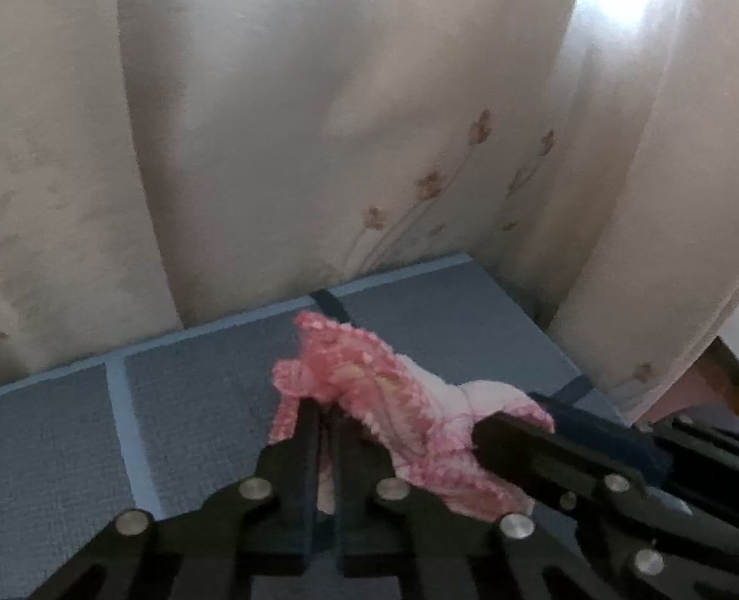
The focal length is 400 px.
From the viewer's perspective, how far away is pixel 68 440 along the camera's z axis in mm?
112

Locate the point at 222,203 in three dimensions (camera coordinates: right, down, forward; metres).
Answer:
(-0.046, -0.031, 0.118)

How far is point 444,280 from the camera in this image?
209 millimetres

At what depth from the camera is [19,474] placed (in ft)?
0.32

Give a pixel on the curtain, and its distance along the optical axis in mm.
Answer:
[275, 94], 101 mm

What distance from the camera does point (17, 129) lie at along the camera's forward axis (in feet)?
0.20

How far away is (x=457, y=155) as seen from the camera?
15.0 centimetres

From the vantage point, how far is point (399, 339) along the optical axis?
6.94 inches

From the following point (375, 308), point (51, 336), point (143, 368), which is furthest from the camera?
point (375, 308)

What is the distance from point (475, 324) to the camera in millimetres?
191

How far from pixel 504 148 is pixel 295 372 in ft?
0.42

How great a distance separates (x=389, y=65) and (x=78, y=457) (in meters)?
0.17

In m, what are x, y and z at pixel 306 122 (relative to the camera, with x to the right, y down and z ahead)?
(-0.018, -0.054, 0.112)

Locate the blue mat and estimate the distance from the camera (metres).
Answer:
(35, 452), 0.104 metres

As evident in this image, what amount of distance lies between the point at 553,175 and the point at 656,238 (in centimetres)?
6.4

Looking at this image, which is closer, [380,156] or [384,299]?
[380,156]

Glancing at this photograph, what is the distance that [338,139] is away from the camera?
0.12m

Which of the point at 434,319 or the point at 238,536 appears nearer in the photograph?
the point at 238,536

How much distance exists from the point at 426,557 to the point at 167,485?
96 mm
